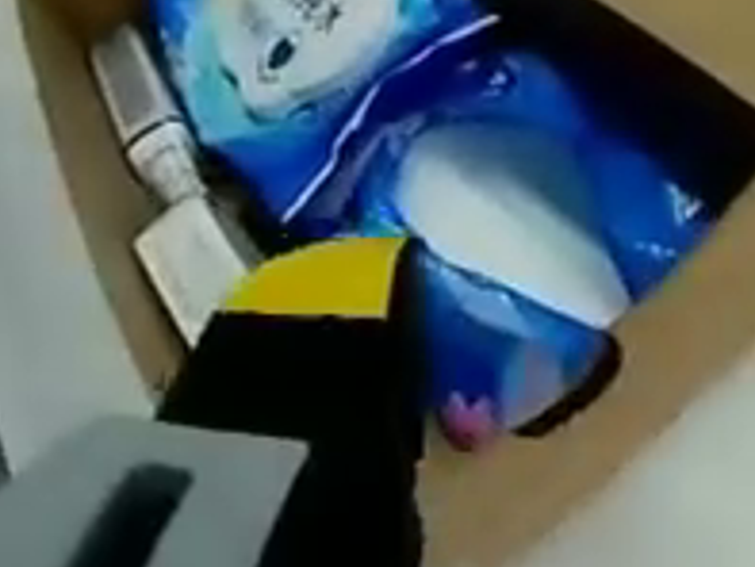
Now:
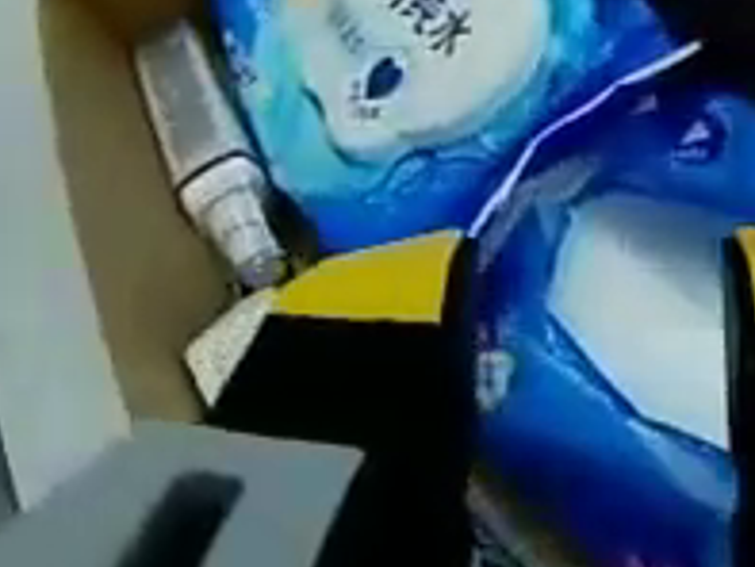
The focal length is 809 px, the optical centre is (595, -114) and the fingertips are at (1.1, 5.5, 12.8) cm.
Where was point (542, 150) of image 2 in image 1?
[385, 92]
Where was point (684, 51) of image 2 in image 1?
[487, 20]
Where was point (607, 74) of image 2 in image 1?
[432, 37]
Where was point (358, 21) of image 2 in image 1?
[263, 15]
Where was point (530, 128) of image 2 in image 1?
[376, 76]
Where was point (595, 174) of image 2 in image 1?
[431, 113]
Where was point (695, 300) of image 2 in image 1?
[485, 187]
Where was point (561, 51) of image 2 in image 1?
[405, 25]
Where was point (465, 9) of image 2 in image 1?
[340, 0]
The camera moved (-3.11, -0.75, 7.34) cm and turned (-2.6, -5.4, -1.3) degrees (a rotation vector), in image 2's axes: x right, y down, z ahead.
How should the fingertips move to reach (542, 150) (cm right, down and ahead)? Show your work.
Match in image 1: (385, 92)
Lens distortion: small
With the camera's turn undone = (385, 92) rotated by (2.6, 5.4, 1.3) degrees = (462, 46)
Shift in y = 46 - 150 = -104 px
Pixels from centre = 46 - (-114) = 160 px
Depth = (focal length * move down - pixels from centre * move ahead) / shift = (809 * (-0.75) - 160 * 7.34) / (-104) = (-606.75 - 1174.4) / (-104) = -1781.15 / (-104) = 17.1 cm
Right of the camera ≈ -1.2 cm
Down from the camera ≈ 5.8 cm
Offset = (right, down, depth) - fingertips = (-1.2, 5.8, 17.1) - (1.1, 5.5, 12.8) = (-2.3, 0.3, 4.3) cm
Is that point where the fingertips would close? no
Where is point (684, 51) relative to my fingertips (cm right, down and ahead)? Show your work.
Match in image 1: (487, 20)
Lens distortion: small
With the camera's turn undone = (487, 20) rotated by (2.6, 5.4, 1.3) degrees = (562, -20)
Shift in x = 562 - 684 = -122 px
Pixels from centre = 562 - 595 = -33 px
Depth = (focal length * move right - pixels from centre * move ahead) / shift = (809 * (-3.11) - (-33) * 7.34) / (-122) = (-2515.99 - (-242.22)) / (-122) = -2273.77 / (-122) = 18.6 cm
Right of the camera = (x - centre x) * depth / focal length = (684 - 595) * 18.6 / 809 = 2.0 cm
Down from the camera = (y - centre y) * depth / focal length = (51 - (-114)) * 18.6 / 809 = 3.8 cm
Offset = (right, down, depth) - fingertips = (2.0, 3.8, 18.6) - (1.1, 5.5, 12.8) = (0.9, -1.7, 5.8) cm
Is that point where the fingertips would close? no
